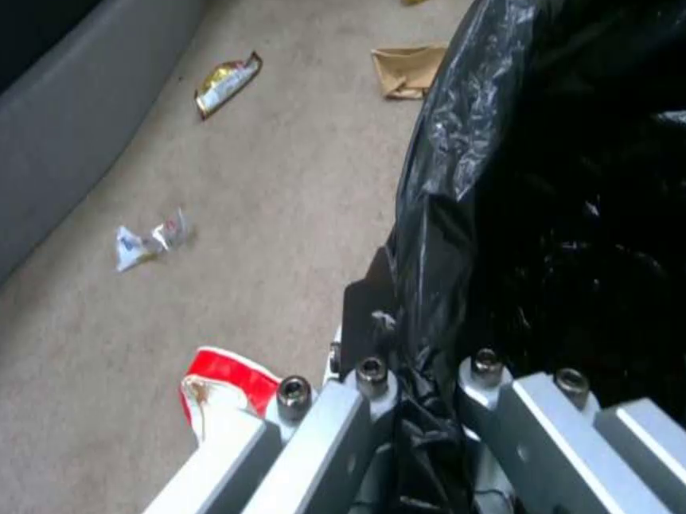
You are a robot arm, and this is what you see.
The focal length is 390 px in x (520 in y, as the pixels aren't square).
depth reading for the red-white wrapper ... 52cm.
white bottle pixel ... Can't see any white bottle.
